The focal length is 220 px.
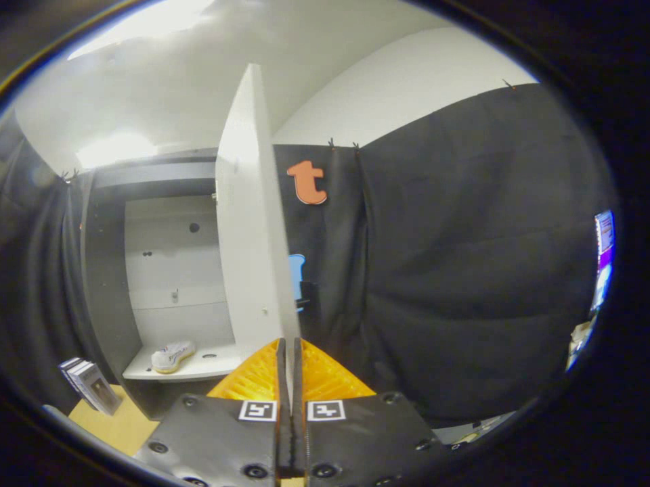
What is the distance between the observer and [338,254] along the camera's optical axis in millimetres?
1107

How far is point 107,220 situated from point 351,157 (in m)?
1.25

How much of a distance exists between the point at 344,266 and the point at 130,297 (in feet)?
3.11

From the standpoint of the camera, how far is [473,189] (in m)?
0.73

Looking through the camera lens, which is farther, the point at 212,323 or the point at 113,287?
the point at 212,323

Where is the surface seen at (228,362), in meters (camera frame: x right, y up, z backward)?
(-0.241, -0.359, -0.459)

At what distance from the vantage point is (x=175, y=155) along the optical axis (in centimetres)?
43.4

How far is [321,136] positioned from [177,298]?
1.68 m

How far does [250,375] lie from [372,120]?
1.55 meters

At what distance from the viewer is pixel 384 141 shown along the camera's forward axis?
3.599 ft

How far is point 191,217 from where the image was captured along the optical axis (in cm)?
66.5

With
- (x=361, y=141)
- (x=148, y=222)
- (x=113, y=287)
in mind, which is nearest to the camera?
(x=113, y=287)

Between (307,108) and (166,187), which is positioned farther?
(307,108)

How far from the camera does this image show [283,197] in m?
1.06

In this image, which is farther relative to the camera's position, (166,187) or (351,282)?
(351,282)

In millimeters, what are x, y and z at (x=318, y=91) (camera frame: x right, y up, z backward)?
(10, 1706, -1681)

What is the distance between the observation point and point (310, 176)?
1.12m

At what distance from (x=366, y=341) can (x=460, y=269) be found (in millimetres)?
682

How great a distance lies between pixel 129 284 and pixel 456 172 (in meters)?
1.33

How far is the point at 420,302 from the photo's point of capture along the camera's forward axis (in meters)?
0.90

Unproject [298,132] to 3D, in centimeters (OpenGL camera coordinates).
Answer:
(-22.5, 126.4, -194.1)

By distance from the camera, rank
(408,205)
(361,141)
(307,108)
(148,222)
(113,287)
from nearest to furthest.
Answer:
(113,287) → (148,222) → (408,205) → (361,141) → (307,108)

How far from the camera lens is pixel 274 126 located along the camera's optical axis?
2.31 m
